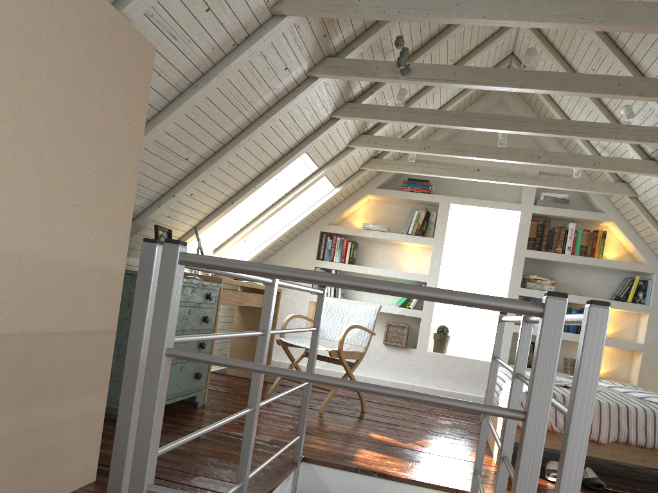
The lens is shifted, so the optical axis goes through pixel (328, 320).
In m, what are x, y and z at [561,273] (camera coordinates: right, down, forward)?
(2.06, -0.41, 4.99)

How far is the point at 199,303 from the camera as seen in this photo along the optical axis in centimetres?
322

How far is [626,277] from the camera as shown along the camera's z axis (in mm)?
4882

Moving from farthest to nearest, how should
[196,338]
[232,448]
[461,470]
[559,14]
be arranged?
[461,470] > [232,448] > [559,14] > [196,338]

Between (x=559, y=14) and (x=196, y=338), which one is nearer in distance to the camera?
(x=196, y=338)

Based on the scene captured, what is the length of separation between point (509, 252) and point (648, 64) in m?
2.19

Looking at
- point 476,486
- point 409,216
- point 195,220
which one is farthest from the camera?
point 409,216

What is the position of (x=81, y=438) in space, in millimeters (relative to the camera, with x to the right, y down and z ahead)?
(-829, 396, 1891)

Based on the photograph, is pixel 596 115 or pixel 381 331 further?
pixel 381 331

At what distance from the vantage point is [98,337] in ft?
6.23

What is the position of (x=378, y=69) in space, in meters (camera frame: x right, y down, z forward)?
(0.24, -1.23, 2.77)

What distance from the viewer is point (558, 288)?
16.4 ft

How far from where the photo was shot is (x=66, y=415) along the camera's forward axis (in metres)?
1.79

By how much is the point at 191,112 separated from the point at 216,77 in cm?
24

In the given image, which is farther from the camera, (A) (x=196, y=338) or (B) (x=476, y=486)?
(B) (x=476, y=486)

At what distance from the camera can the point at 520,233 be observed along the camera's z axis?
4864mm

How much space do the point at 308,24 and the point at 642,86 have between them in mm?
1516

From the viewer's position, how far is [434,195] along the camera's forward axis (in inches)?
197

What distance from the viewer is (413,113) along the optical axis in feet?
10.9

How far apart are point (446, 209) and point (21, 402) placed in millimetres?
4078

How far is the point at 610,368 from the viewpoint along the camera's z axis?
4910mm

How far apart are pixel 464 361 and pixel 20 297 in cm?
401

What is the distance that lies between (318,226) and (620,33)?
2.82 meters
